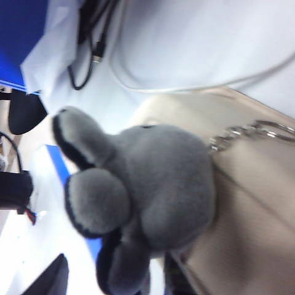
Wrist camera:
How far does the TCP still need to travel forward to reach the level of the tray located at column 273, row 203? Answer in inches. 0.7 inches or so.
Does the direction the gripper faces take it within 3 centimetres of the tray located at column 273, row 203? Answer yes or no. no
